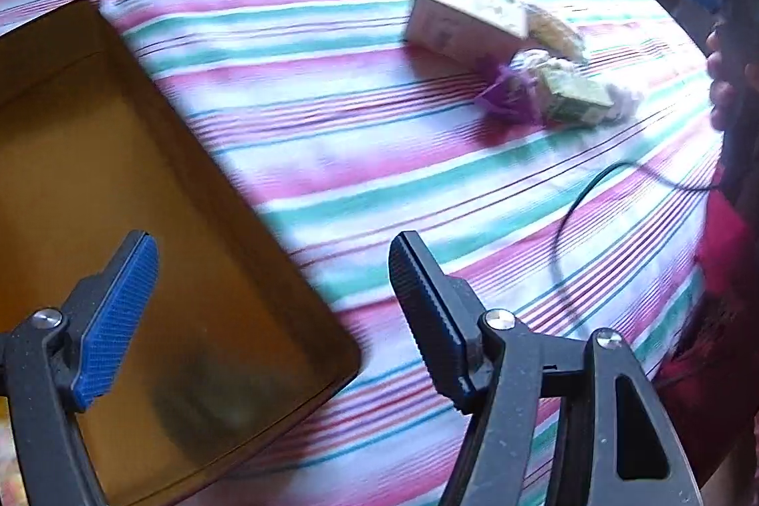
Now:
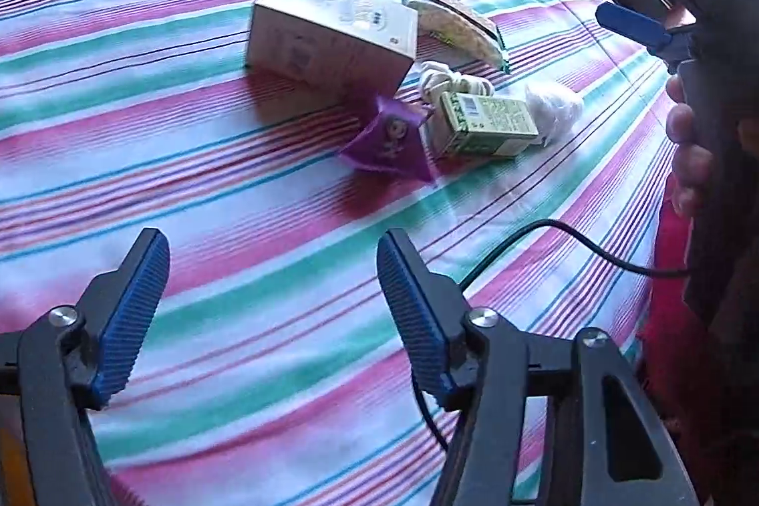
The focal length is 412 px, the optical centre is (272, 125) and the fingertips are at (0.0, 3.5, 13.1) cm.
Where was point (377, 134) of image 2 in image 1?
[502, 87]
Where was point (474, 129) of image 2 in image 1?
[566, 95]
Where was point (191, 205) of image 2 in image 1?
[375, 124]
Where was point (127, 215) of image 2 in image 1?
[328, 126]
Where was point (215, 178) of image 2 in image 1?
[391, 109]
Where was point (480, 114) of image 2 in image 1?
[570, 85]
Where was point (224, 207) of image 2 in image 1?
[397, 128]
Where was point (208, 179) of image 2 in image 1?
[386, 109]
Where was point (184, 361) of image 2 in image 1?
[374, 229]
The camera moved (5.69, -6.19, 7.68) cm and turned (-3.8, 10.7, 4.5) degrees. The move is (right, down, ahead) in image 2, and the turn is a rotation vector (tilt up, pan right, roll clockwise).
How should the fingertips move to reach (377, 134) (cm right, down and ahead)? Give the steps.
Match in image 1: (502, 87)
Lens distortion: too large to triangulate
Depth: about 21.0 cm
Right of the camera: about 5.5 cm
Down from the camera: about 0.5 cm
Offset = (right, down, depth) - fingertips = (5.5, 0.5, 21.0) - (0.0, 3.5, 13.1) = (5.5, -3.0, 7.9) cm
Would closing now pinch that exact spot? no
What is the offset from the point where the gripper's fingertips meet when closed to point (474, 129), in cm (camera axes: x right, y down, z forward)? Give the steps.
Match in image 1: (566, 95)
Lens distortion: too large to triangulate
Depth: about 22.3 cm
Right of the camera: about 11.9 cm
Down from the camera: about 0.2 cm
Offset = (right, down, depth) - fingertips = (11.9, 0.2, 22.3) - (0.0, 3.5, 13.1) = (11.9, -3.3, 9.2) cm
Would closing now pinch that exact spot? no
